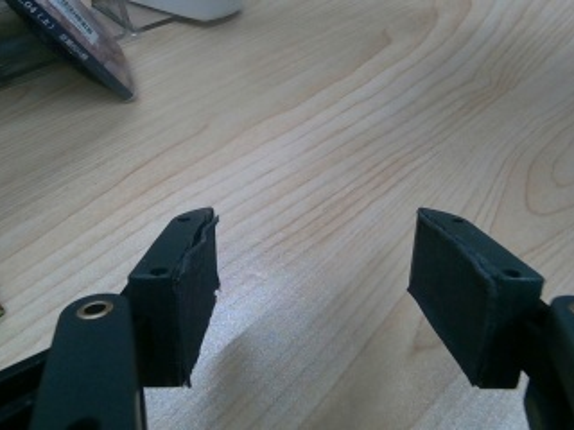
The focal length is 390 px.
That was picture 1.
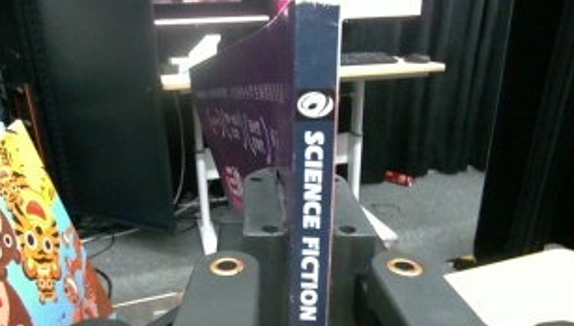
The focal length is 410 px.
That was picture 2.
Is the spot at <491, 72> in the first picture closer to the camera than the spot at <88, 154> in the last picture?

Yes.

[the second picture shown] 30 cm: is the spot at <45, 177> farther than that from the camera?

No.

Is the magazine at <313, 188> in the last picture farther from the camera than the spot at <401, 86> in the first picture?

No.

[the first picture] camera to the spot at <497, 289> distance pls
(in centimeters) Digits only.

6.7

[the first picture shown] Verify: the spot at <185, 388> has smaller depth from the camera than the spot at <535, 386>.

No.

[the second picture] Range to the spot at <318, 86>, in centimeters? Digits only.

6.6

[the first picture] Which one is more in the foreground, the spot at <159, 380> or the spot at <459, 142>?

spot at <159, 380>

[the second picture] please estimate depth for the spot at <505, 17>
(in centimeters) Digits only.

232.5

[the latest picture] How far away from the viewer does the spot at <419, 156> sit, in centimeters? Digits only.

244.9

